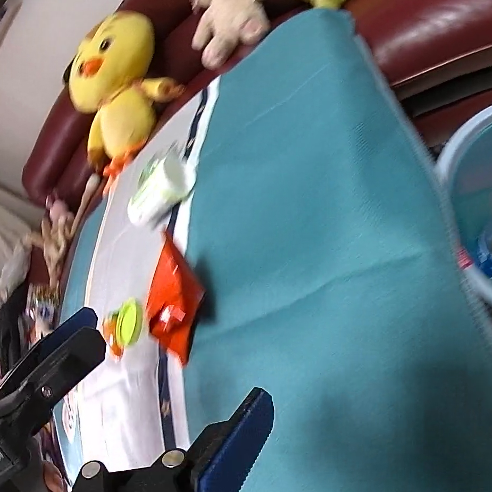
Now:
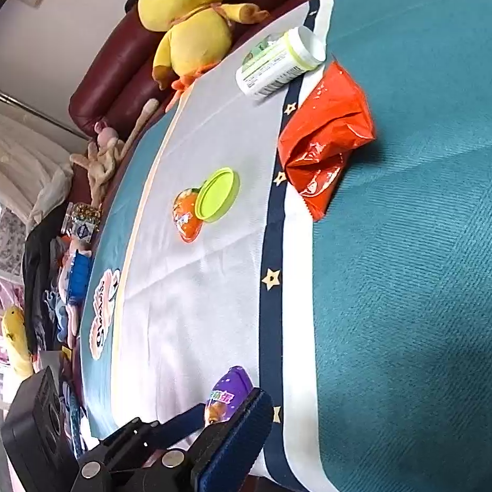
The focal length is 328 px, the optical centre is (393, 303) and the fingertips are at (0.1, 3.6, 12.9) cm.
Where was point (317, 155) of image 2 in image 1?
[165, 326]
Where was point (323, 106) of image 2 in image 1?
[160, 287]
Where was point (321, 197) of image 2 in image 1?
[181, 350]
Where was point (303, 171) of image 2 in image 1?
[162, 336]
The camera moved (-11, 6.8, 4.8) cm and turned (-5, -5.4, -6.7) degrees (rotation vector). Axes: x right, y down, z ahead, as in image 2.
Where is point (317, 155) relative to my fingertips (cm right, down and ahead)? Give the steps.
Same point in image 1: (165, 326)
Lens distortion: too large to triangulate
Depth by eye ≈ 17.8 cm
Right of the camera ≈ -4.6 cm
Down from the camera ≈ -8.9 cm
Offset = (right, down, depth) - fingertips = (-4.6, -8.9, 17.8) - (0.1, 3.6, 12.9) = (-4.7, -12.5, 4.9) cm
If I closed now, would that point be between the fingertips? no
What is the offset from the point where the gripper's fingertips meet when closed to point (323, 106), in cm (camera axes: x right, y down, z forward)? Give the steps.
Same point in image 1: (160, 287)
Lens distortion: too large to triangulate
Depth by eye ≈ 16.7 cm
Right of the camera ≈ -4.2 cm
Down from the camera ≈ -11.8 cm
Offset = (right, down, depth) - fingertips = (-4.2, -11.8, 16.7) - (0.1, 3.6, 12.9) = (-4.3, -15.4, 3.8) cm
If I closed now, would that point be between the fingertips? no
